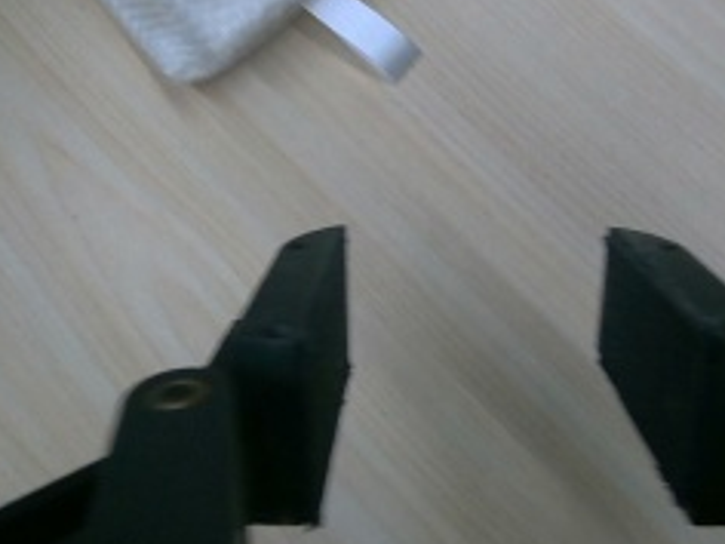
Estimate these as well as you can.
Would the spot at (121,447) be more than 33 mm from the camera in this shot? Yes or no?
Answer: Yes.
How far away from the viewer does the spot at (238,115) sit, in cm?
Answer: About 16.8 cm.
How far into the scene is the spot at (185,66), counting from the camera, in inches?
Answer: Somewhere near 6.7 in.
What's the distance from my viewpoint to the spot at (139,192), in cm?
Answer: That's 17.0 cm.
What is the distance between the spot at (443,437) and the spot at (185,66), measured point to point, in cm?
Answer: About 11.1 cm apart.
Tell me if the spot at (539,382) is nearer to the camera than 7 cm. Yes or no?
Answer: No.
